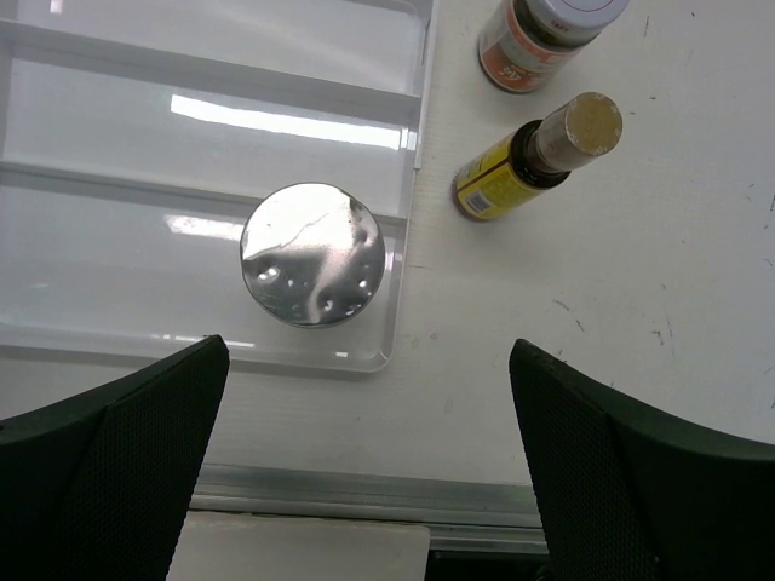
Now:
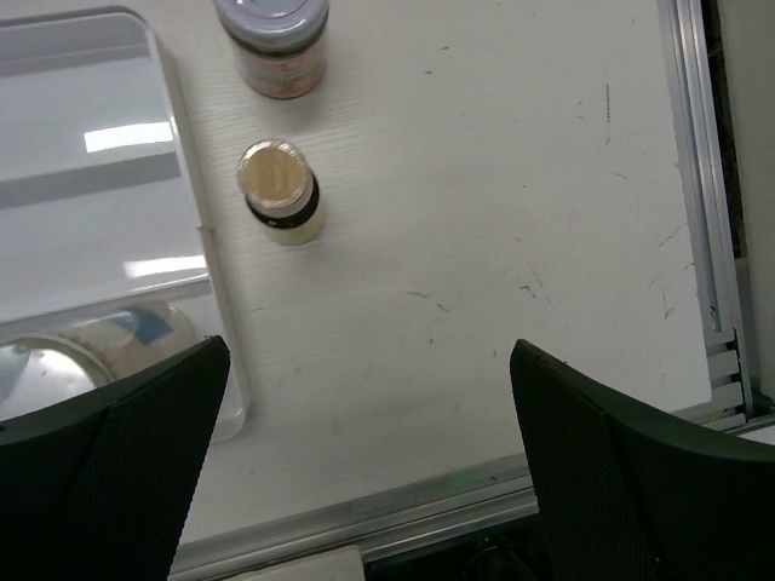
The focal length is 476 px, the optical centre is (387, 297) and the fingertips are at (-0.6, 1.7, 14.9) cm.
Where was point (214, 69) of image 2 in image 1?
[455, 45]
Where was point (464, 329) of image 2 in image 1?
[591, 352]
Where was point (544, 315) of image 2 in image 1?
[665, 364]
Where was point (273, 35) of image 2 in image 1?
[568, 22]
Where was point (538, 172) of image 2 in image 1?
[698, 233]
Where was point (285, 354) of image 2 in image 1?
[428, 317]
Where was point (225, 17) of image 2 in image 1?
out of view
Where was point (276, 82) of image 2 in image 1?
[519, 71]
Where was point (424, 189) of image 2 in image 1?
[597, 212]
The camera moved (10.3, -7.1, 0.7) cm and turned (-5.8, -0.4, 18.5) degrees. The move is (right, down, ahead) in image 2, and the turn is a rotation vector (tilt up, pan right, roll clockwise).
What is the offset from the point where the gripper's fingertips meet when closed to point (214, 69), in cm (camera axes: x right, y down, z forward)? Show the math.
Same point in image 1: (455, 45)
Lens distortion: small
With the camera's turn undone = (455, 45) rotated by (5.8, 0.4, -18.5) degrees = (366, -30)
Shift in x = 366 - 214 = 152 px
Pixels from centre = 366 - 387 = -21 px
Depth = (focal length * move right - pixels from centre * move ahead) / shift = (476 * 10.3 - (-21) * 0.7) / 152 = (4902.8 - (-14.7)) / 152 = 4917.5 / 152 = 32.4 cm
Right of the camera ~ -11.9 cm
Down from the camera ~ -15.7 cm
From the fingertips = (right, down, depth) - fingertips = (-11.9, -15.7, 32.4) - (-0.6, 1.7, 14.9) = (-11.3, -17.4, 17.5) cm
Between the fingers? no
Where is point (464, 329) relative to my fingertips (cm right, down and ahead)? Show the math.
Same point in image 1: (591, 352)
Lens distortion: small
With the camera's turn undone = (591, 352) rotated by (5.8, 0.4, -18.5) degrees = (594, 236)
Shift in x = 594 - 464 = 130 px
Pixels from centre = 594 - 387 = 207 px
Depth = (focal length * move right - pixels from centre * move ahead) / shift = (476 * 10.3 - 207 * 0.7) / 130 = (4902.8 - 144.9) / 130 = 4757.9 / 130 = 36.6 cm
Right of the camera = (x - centre x) * depth / focal length = (464 - 387) * 36.6 / 476 = 5.9 cm
Down from the camera = (y - centre y) * depth / focal length = (329 - 297) * 36.6 / 476 = 2.5 cm
From the fingertips = (right, down, depth) - fingertips = (5.9, 2.5, 36.6) - (-0.6, 1.7, 14.9) = (6.5, 0.8, 21.7) cm
Between the fingers? no
